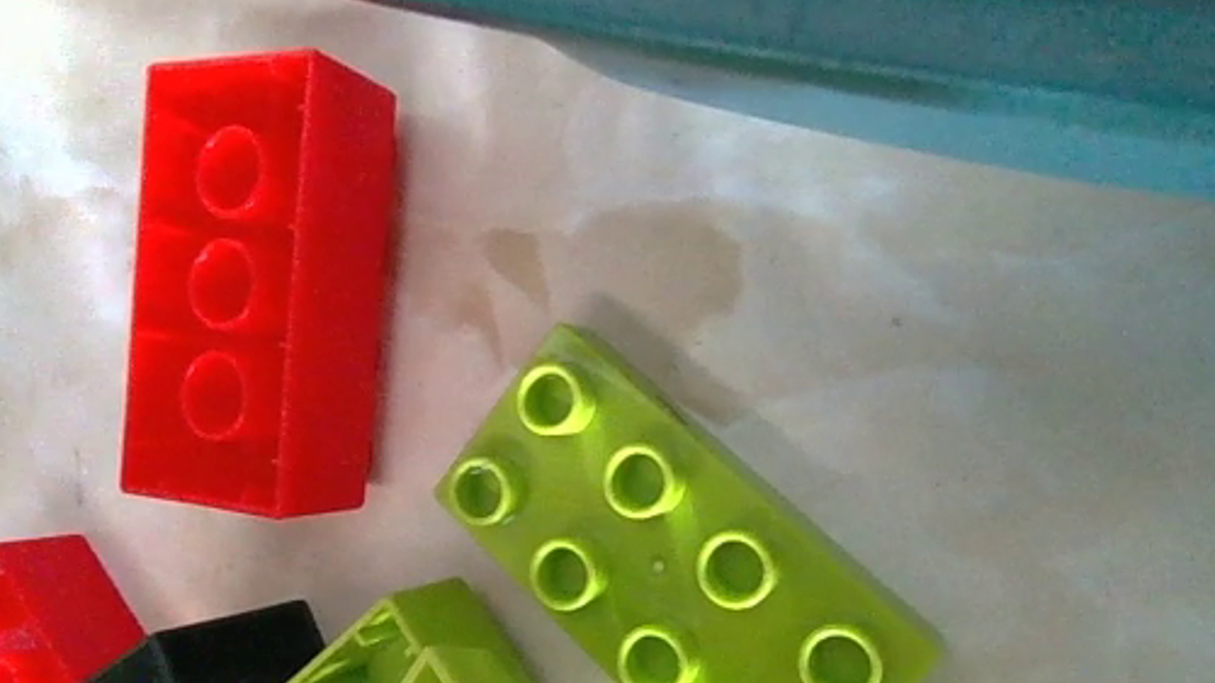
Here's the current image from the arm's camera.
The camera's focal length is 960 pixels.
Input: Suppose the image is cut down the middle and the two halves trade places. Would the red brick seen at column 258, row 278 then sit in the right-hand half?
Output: yes
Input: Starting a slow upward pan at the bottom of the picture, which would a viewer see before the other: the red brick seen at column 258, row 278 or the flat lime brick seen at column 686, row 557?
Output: the flat lime brick
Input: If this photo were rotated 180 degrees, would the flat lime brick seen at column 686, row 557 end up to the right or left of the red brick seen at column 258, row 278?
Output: left
